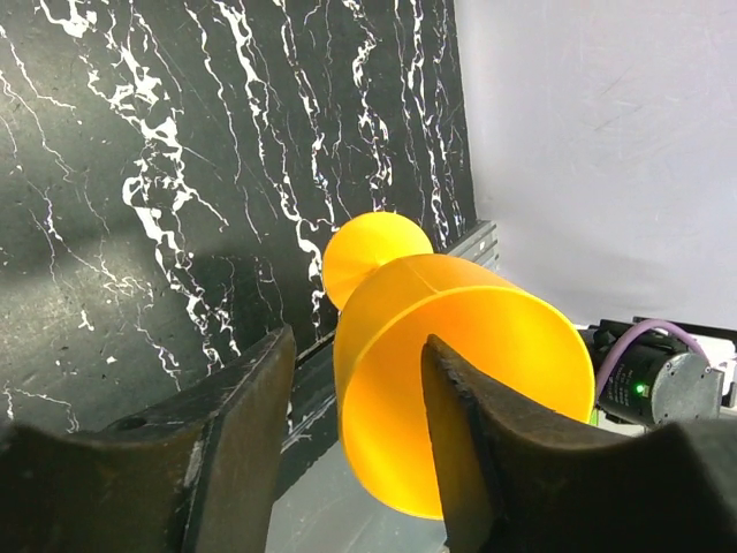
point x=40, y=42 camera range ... 27 cm
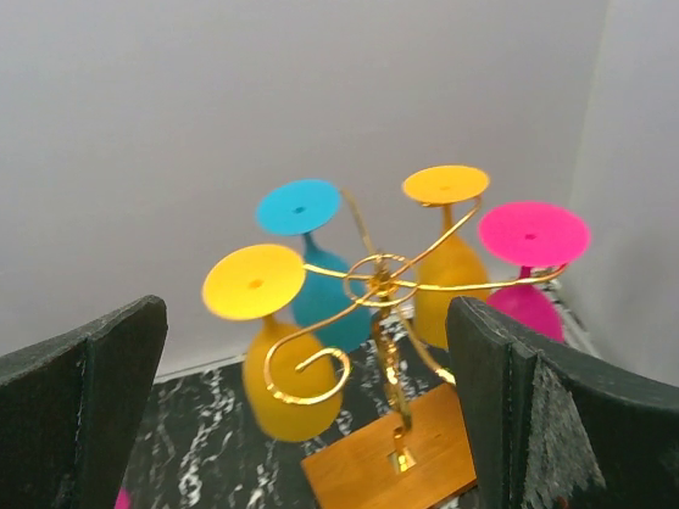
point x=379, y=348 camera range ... 45 cm
